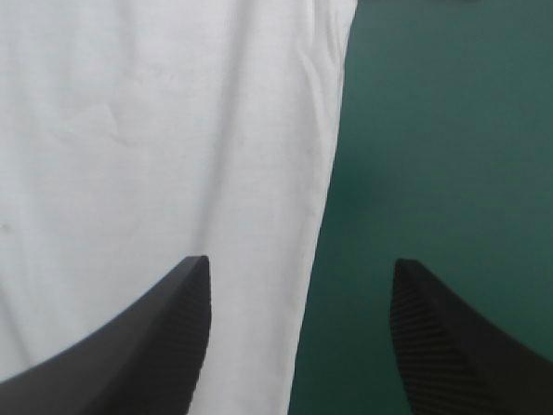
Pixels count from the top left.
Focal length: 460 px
**left or right of the gripper, the T-shirt @ [139, 108]? Reply in plain English.**
The answer is left.

**How far does the hand need to go straight ahead to be even with the T-shirt @ [139, 108] (metres)? No need to be exact. Reply in plain English.**
0.11 m forward.

